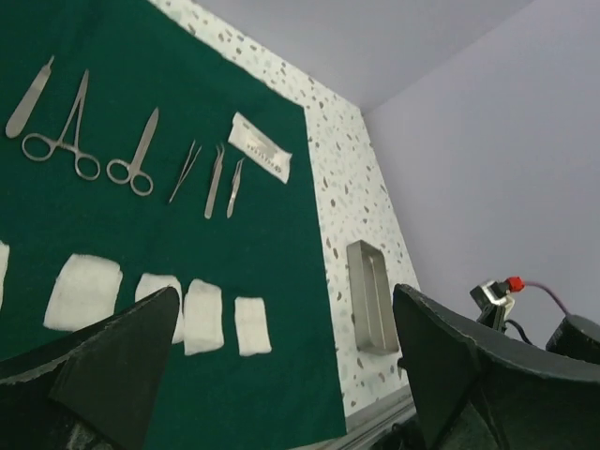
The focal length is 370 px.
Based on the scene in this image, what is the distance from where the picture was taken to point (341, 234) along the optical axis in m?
0.696

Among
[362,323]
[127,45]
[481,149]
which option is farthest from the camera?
[481,149]

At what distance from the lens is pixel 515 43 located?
827 millimetres

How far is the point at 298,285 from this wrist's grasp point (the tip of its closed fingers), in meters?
0.400

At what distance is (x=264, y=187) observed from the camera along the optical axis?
1.869 ft

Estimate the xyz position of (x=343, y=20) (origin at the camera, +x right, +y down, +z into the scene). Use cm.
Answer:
(7.7, -42.5, 74.1)

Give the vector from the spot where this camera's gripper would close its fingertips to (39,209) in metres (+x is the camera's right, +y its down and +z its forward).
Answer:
(-0.227, -0.041, 0.171)

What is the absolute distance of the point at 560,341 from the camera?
438 millimetres

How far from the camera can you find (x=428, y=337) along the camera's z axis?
108mm

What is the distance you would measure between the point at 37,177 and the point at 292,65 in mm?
630

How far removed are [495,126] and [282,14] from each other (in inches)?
20.96

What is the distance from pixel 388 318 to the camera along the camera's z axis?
2.215 ft

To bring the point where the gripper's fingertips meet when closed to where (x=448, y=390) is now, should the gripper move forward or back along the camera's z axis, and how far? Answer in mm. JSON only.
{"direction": "back", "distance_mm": 54}

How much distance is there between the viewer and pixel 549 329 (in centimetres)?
72.7

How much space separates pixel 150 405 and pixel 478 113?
3.077 ft

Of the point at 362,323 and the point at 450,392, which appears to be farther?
the point at 362,323

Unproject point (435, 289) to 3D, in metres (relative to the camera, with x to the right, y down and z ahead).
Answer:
(0.314, 0.148, 0.886)

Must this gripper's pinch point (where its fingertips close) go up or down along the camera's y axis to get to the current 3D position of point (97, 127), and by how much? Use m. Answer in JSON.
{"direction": "up", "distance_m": 0.132}

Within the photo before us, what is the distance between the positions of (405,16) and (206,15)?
41.2 cm

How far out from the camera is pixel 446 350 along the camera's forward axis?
0.095 meters

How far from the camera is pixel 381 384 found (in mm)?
608

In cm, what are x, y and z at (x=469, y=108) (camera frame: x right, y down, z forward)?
(39.6, -29.1, 88.1)

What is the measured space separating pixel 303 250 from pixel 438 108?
597 millimetres

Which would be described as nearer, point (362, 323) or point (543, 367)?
point (543, 367)

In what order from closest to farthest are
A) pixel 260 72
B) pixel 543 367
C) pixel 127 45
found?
pixel 543 367 → pixel 127 45 → pixel 260 72

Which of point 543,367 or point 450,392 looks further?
point 450,392

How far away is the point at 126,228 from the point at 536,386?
385mm
